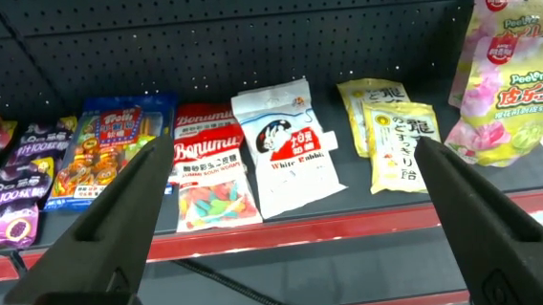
Operator: How far is point <252, 120> from me, looking through this camera (centimetres)?
Robot: Approximately 52.9 cm
Operator: Report the depth value at point <212, 228>. Report lengths in centimetres.
Robot: Approximately 46.6 cm
Operator: distance from camera to point <248, 242> (centimetres)?
Robot: Approximately 47.9 cm
Operator: Give me the depth of point <23, 215>. Report lengths in centimetres.
Robot: Approximately 46.7 cm
Operator: How far apart, point to point, are point <228, 83> and point <212, 228> (centimetres)?
Robot: Approximately 29.0 cm
